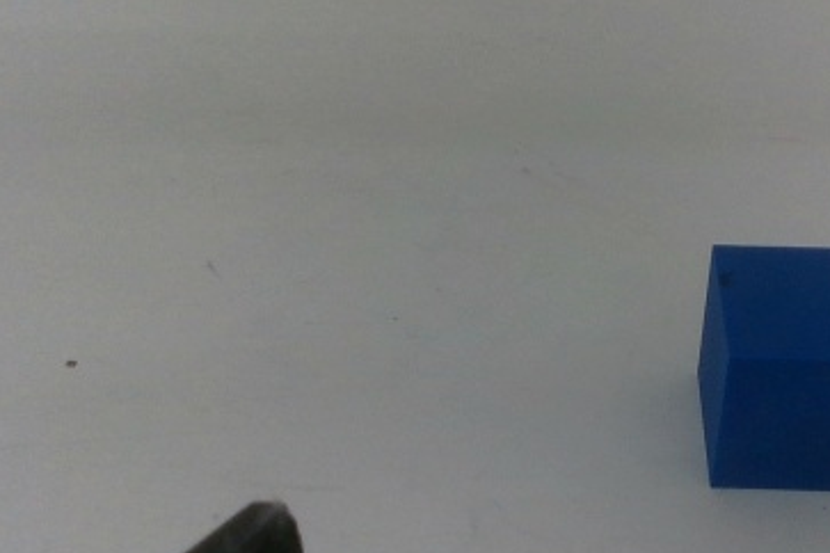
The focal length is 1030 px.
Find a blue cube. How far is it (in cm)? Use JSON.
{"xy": [803, 364], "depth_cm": 27.2}
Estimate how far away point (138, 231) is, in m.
0.398
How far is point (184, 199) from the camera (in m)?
0.416
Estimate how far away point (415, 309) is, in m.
0.367
